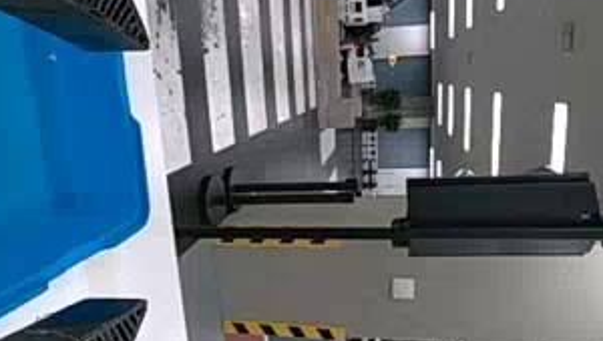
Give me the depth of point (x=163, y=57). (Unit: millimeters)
2166
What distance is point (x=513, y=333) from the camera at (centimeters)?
247.3
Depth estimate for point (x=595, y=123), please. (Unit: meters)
3.376
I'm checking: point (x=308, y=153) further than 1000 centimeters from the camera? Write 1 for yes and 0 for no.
0
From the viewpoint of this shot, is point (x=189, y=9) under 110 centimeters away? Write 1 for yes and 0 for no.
0
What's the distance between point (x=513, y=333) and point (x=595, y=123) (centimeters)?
193.8
